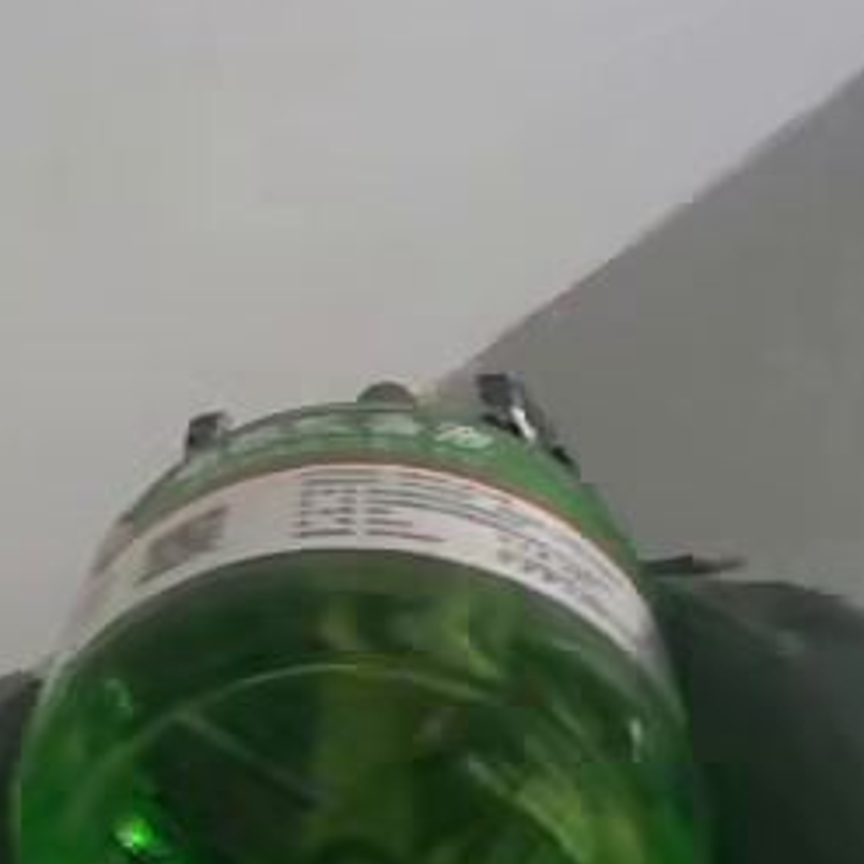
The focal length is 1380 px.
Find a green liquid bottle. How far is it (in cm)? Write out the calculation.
Location: (358, 837)
Edge pixels: (14, 811), (677, 706)
Span in pixels = √((677 - 14)² + (811 - 706)²) = 671 px
True span ≈ 4.4 cm
Distance = focal length · true span / span in pixels = 1380 · 4.4 / 671 = 9.0 cm
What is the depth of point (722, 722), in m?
0.091
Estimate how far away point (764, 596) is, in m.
0.096
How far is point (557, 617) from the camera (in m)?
0.089
